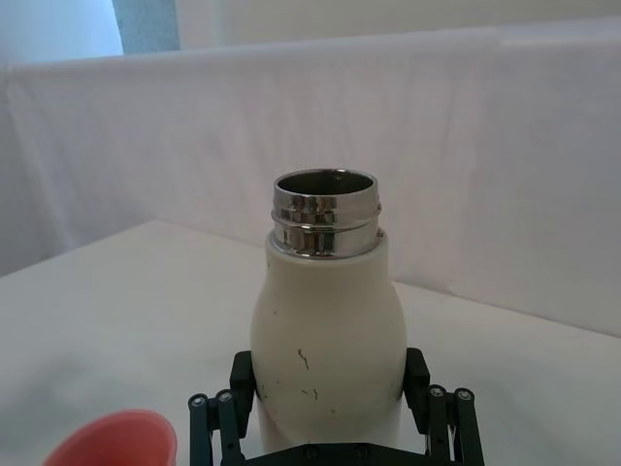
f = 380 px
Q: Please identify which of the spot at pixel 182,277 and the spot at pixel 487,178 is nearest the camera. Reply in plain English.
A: In this photo, of the spot at pixel 182,277 and the spot at pixel 487,178, the one closer to the camera is the spot at pixel 487,178.
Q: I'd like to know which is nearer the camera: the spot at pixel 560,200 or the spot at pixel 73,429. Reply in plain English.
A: Of the spot at pixel 560,200 and the spot at pixel 73,429, the shallower in depth is the spot at pixel 73,429.
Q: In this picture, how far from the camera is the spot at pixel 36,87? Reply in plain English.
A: The depth at the spot at pixel 36,87 is 31.2 in.
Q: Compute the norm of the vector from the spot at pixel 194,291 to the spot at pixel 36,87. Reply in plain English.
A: Taking depth into account, the spot at pixel 194,291 and the spot at pixel 36,87 are 24.9 in apart.
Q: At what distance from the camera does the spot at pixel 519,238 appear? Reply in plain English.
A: The distance from the camera to the spot at pixel 519,238 is 16.0 in.
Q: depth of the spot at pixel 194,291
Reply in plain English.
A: The z-distance from the camera to the spot at pixel 194,291 is 20.5 in.
